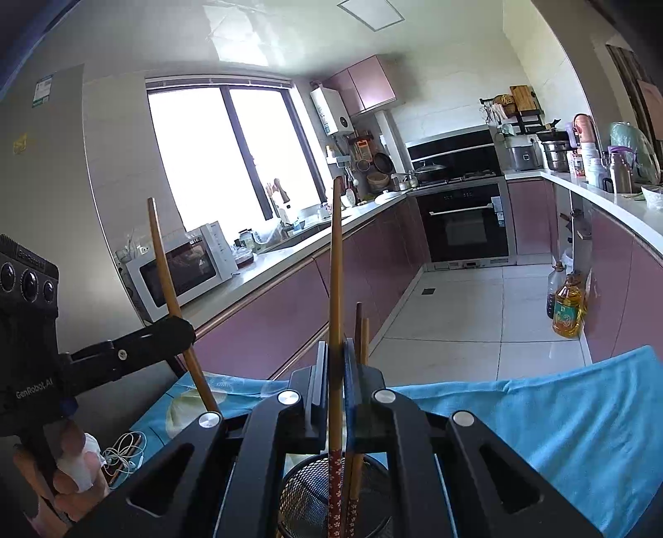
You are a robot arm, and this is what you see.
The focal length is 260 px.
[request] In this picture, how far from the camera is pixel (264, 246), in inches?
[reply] Approx. 60.0 inches
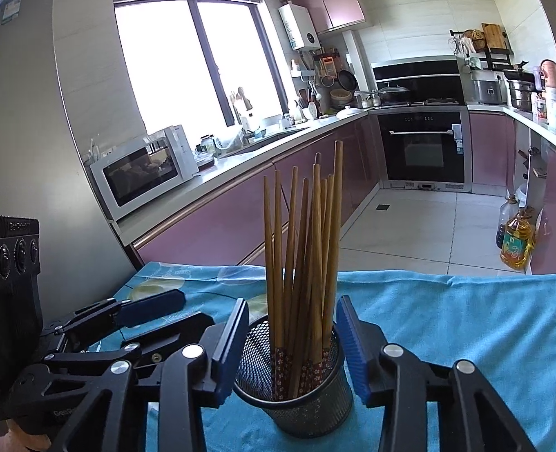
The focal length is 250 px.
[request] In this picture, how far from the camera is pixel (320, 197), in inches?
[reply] Approx. 7.1 inches
